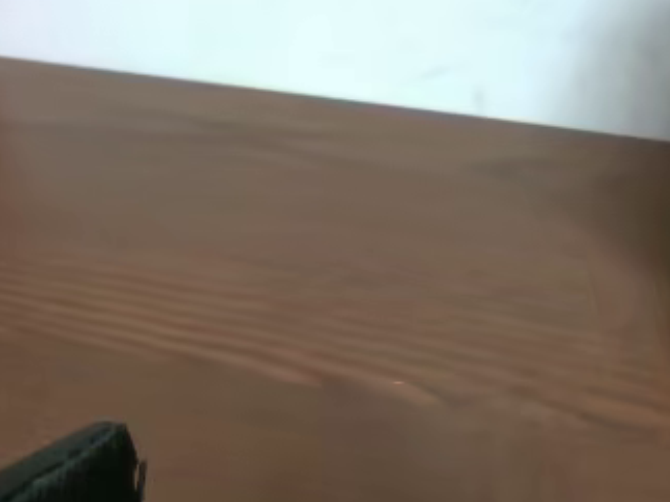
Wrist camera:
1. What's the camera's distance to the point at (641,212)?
47.2 cm.
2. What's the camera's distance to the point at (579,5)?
53.7 cm.
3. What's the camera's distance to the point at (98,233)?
46.2 cm.
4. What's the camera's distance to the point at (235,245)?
44.7 cm.
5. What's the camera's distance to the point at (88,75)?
69.3 cm.
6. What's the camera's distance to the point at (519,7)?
55.4 cm.
